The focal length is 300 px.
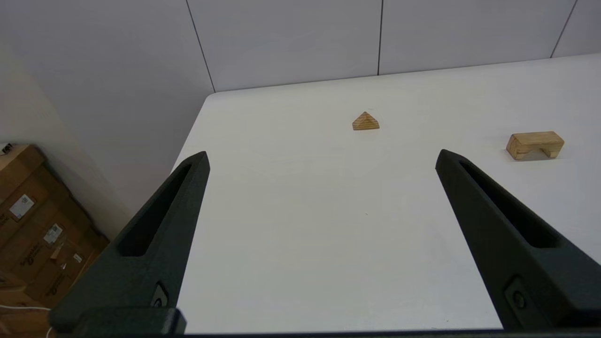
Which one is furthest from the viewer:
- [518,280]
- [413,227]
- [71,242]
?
[71,242]

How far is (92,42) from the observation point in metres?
0.65

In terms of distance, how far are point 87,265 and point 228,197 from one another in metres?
0.99

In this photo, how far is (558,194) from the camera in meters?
0.40

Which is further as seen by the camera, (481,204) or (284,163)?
(284,163)

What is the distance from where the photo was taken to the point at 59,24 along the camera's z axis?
626 millimetres

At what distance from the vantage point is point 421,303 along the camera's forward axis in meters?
0.31

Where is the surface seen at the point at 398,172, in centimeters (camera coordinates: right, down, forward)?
(14.2, -0.1, 46.1)

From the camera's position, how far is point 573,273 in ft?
0.21

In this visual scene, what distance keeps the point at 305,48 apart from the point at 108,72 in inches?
18.17

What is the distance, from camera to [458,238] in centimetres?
36.4

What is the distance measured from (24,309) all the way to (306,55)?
113.5cm

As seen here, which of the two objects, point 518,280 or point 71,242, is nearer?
point 518,280

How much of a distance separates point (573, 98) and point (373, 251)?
530 millimetres

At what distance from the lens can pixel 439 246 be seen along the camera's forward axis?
14.12 inches

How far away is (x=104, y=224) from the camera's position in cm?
113.6

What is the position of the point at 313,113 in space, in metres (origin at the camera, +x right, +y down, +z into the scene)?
(0.016, -0.119, 0.610)

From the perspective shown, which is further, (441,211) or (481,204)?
(441,211)

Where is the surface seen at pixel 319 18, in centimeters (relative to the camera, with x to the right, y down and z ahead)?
(2.9, -32.4, 63.3)

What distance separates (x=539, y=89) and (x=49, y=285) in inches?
55.78

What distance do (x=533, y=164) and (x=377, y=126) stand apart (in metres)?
0.24

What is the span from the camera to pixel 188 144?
1.864ft

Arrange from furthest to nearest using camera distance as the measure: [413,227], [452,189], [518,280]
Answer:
1. [413,227]
2. [452,189]
3. [518,280]
